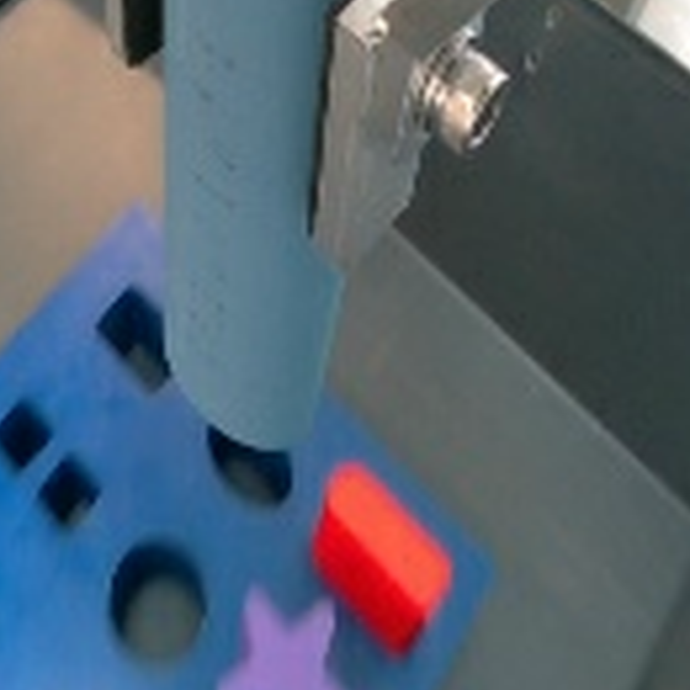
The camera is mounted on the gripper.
camera range to the surface at (283, 183): 0.14 m
the surface at (544, 490) observed depth: 0.47 m
the surface at (71, 639)/the surface at (2, 183) farther from lens: the surface at (2, 183)
proximity winner the surface at (437, 71) vs the surface at (400, 400): the surface at (437, 71)
sensor-to-surface at (644, 98) distance: 0.40 m
